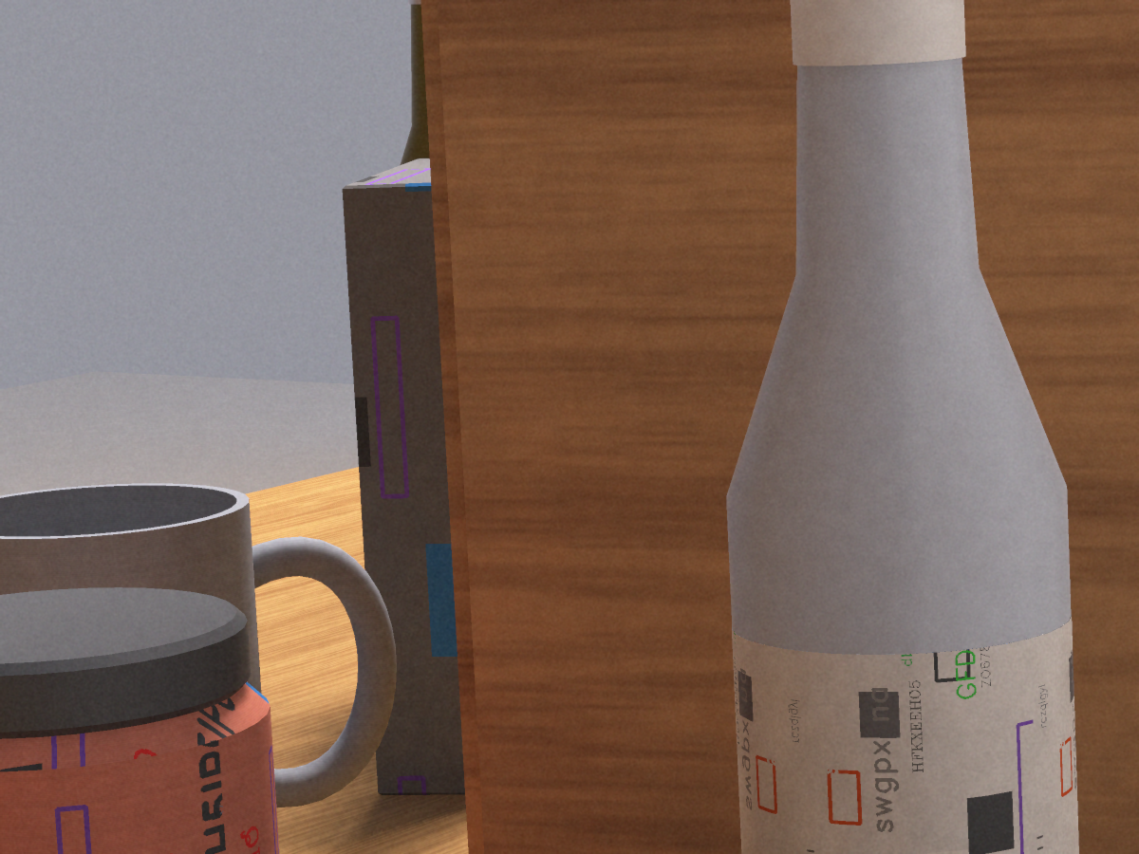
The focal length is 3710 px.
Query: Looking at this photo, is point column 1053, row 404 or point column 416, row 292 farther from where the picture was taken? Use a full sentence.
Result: Ranking point column 1053, row 404 and point column 416, row 292 by depth, the farther comes out as point column 416, row 292.
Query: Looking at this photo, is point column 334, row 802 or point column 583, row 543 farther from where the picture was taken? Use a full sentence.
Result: Ranking point column 334, row 802 and point column 583, row 543 by depth, the farther comes out as point column 334, row 802.
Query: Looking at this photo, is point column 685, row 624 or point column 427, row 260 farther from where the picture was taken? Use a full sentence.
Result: Ranking point column 685, row 624 and point column 427, row 260 by depth, the farther comes out as point column 427, row 260.
